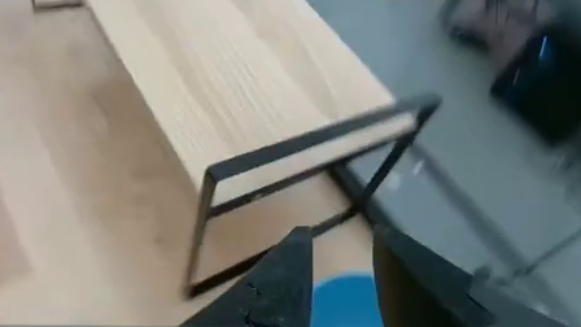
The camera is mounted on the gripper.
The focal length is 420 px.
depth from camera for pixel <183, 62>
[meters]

0.304 meters.

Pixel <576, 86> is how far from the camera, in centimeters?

193.6 centimeters.

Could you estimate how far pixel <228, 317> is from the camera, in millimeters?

60 millimeters.

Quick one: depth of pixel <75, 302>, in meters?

0.327 meters.

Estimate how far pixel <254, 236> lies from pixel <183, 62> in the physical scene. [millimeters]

177 millimeters.

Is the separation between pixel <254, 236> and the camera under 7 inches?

Nope.

